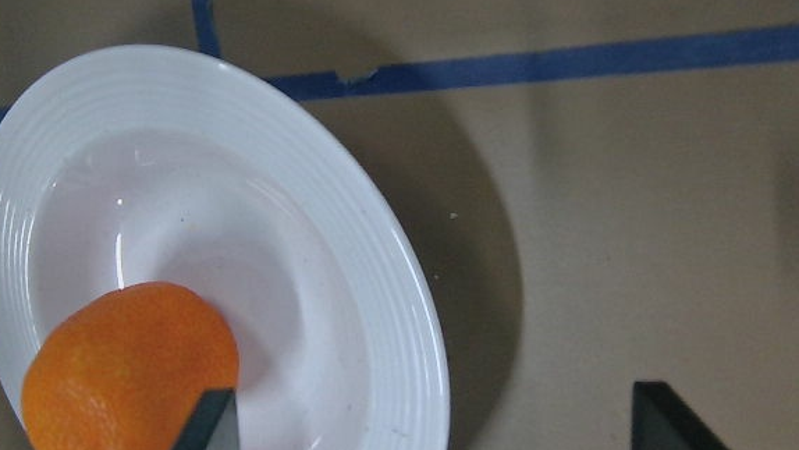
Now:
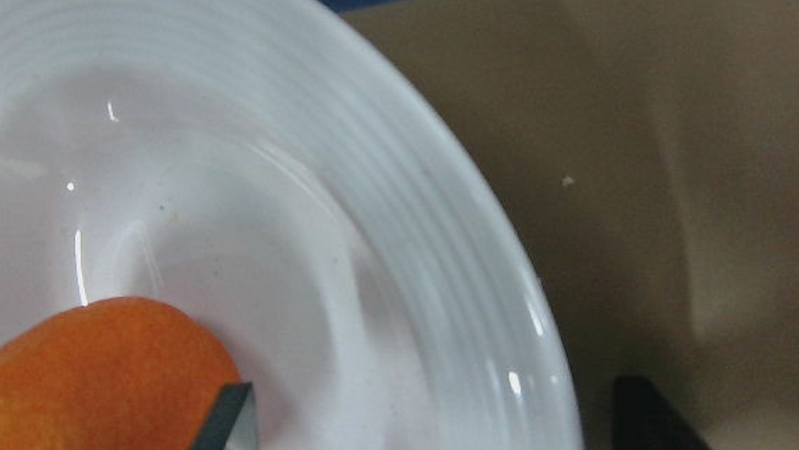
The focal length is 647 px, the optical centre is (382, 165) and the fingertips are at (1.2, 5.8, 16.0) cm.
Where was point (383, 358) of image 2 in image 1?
[335, 327]
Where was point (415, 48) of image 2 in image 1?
[363, 128]
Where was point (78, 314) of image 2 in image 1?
[129, 292]
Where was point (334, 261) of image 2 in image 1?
[304, 260]
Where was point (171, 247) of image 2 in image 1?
[188, 247]
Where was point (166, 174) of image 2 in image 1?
[185, 197]
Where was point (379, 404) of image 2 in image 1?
[332, 359]
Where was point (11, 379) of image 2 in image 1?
[93, 331]
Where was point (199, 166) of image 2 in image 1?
[211, 193]
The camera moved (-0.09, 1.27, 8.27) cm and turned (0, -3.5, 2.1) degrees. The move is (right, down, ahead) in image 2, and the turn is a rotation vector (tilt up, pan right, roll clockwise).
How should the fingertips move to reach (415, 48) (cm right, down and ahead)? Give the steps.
Same point in image 1: (363, 128)
Lens distortion: small
Corrected for the turn = (363, 128) rotated by (0, 3.5, -2.1) degrees = (401, 128)
Disparity in y = 128 - 48 = 80 px
Pixels from centre = 128 - 165 = -37 px
Depth = (focal length * move down - pixels from centre * move ahead) / disparity = (647 * 1.27 - (-37) * 8.27) / 80 = (821.69 - (-305.99)) / 80 = 1127.68 / 80 = 14.1 cm
Right of the camera = (x - centre x) * depth / focal length = (415 - 382) * 14.1 / 647 = 0.7 cm
Down from the camera = (y - centre y) * depth / focal length = (48 - 165) * 14.1 / 647 = -2.5 cm
From the fingertips = (right, down, depth) - fingertips = (0.7, -2.5, 14.1) - (1.2, 5.8, 16.0) = (-0.5, -8.3, -1.9) cm
Between the fingers? no
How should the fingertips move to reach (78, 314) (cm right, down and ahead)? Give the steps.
Same point in image 1: (129, 292)
Lens distortion: small
Corrected for the turn = (129, 292) rotated by (0, 3.5, -2.1) degrees = (178, 298)
Disparity in x = 178 - 78 = 100 px
Pixels from centre = 178 - 382 = -204 px
Depth = (focal length * move right - pixels from centre * move ahead) / disparity = (647 * (-0.09) - (-204) * 8.27) / 100 = (-58.23 - (-1687.08)) / 100 = 1628.85 / 100 = 16.3 cm
Right of the camera = (x - centre x) * depth / focal length = (78 - 382) * 16.3 / 647 = -7.7 cm
Down from the camera = (y - centre y) * depth / focal length = (314 - 165) * 16.3 / 647 = 3.8 cm
From the fingertips = (right, down, depth) - fingertips = (-7.7, 3.8, 16.3) - (1.2, 5.8, 16.0) = (-8.9, -2.0, 0.3) cm
Between the fingers? no
